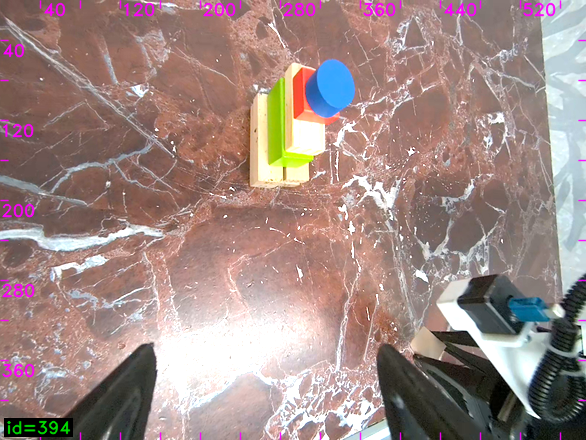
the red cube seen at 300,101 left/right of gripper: Right.
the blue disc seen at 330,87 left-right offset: 42 millimetres to the right.
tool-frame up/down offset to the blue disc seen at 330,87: 87 millimetres up.
